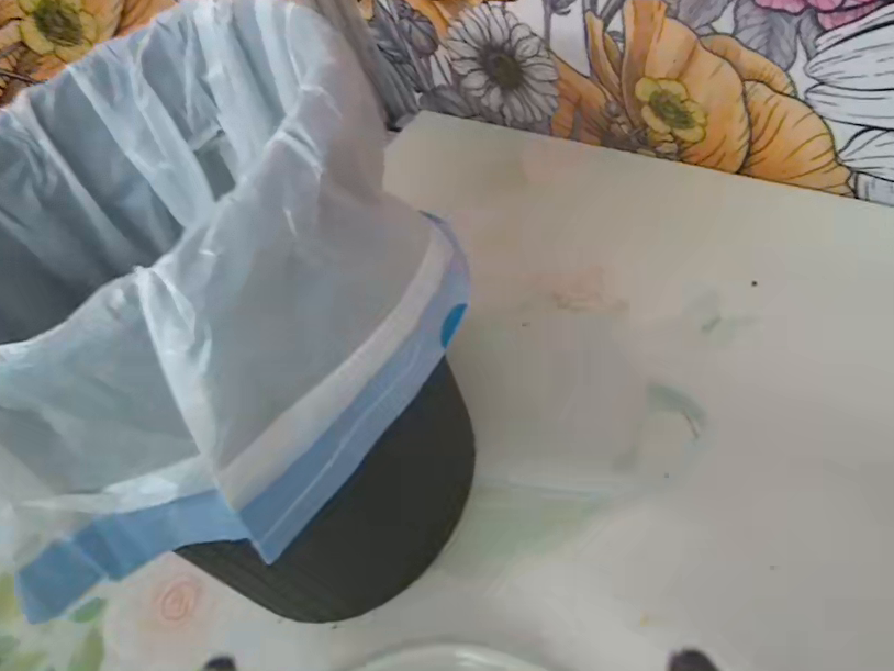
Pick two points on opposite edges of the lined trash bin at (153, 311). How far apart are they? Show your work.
Physical size ~ 32.6 cm
Opposite edges: (25, 93), (354, 614)
Apparent size = sqrt((354 - 25)**2 + (614 - 93)**2) = 616 px
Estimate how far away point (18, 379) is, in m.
0.243
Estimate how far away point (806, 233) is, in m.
0.502
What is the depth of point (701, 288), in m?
0.505
